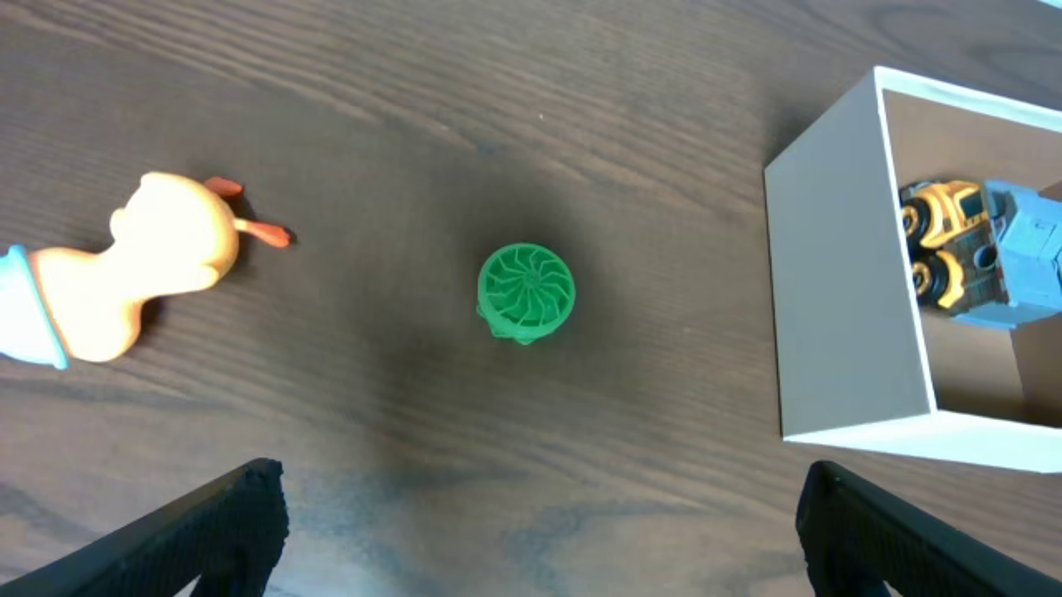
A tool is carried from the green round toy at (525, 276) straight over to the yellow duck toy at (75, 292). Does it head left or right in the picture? left
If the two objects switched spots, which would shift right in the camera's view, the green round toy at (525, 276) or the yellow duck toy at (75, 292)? the yellow duck toy
